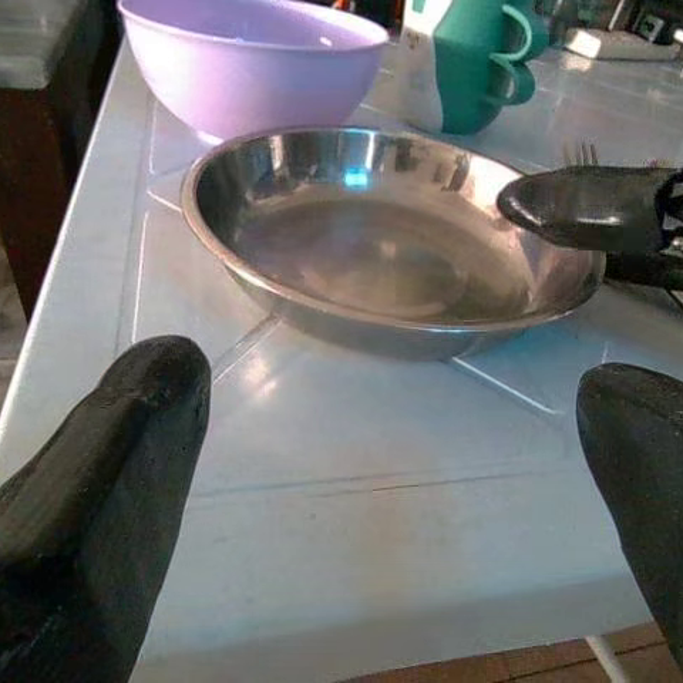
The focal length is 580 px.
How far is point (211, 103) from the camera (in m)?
0.279
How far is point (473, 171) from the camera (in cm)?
27.1
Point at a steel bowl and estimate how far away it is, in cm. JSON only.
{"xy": [367, 235], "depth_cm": 25.5}
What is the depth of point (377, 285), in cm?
22.9
